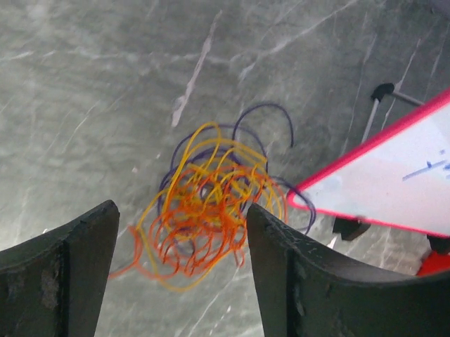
Q: How far does the hand need to go straight ahead to be even with the whiteboard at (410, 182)?
a. 0.067 meters b. 0.123 meters
A: a
Q: Relative to my fingertips, how far to the side is the whiteboard?
a. left: 0.180 meters b. right: 0.180 meters
A: b
